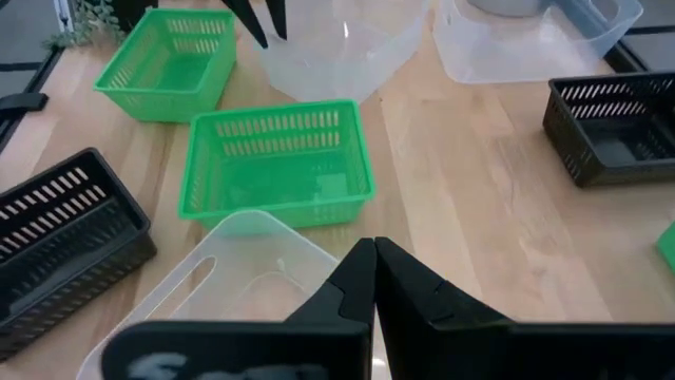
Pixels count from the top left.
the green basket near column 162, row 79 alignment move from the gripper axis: 9.1 in to the left and 1.5 in up
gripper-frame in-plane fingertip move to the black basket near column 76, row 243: 9.6 in to the left and 3.6 in down
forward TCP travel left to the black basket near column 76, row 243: 6.7 in
